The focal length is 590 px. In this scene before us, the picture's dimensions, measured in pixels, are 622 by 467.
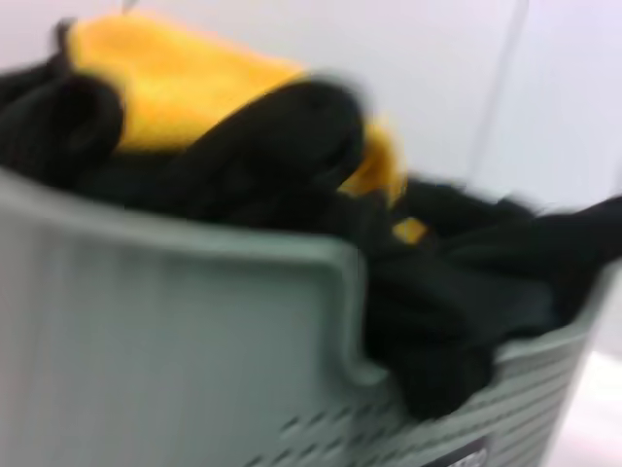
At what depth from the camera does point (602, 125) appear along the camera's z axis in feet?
2.11

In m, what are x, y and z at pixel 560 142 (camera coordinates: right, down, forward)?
(0.284, -0.104, 0.663)

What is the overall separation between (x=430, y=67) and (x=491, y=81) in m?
0.08

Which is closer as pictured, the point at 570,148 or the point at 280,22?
the point at 280,22

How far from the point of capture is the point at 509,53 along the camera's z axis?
0.60m

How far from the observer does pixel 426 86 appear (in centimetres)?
55.9

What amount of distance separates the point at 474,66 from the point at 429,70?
0.06 metres

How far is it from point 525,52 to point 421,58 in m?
0.14

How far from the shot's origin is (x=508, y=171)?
2.130 ft

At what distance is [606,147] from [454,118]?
0.19m

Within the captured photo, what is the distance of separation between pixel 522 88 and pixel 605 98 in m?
0.09

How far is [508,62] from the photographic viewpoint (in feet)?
1.97

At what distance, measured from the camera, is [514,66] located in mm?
607

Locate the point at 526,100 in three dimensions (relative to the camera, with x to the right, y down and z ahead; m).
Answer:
(0.234, -0.143, 0.630)

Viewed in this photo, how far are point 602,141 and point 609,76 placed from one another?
0.224 ft

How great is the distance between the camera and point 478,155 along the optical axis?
621 millimetres

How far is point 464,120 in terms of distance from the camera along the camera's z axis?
596 mm

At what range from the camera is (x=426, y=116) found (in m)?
0.57

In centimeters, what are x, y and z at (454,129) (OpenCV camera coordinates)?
(15.0, -10.6, 59.5)
